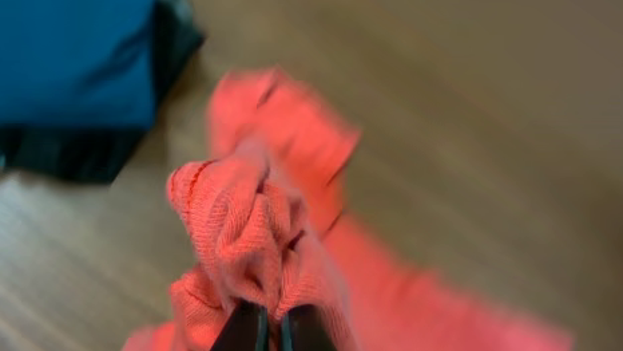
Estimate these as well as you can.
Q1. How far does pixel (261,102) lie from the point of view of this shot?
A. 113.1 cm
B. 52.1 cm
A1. B

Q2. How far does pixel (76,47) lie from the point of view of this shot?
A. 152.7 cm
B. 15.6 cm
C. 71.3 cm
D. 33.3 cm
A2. D

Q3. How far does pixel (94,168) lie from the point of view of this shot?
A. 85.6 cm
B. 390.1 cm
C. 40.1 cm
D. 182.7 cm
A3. C

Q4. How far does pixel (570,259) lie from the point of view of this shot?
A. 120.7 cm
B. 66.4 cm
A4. B

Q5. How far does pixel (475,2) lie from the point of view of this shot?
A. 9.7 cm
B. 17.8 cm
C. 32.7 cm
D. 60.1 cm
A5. D

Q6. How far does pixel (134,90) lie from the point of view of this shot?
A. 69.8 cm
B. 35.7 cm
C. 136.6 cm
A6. B

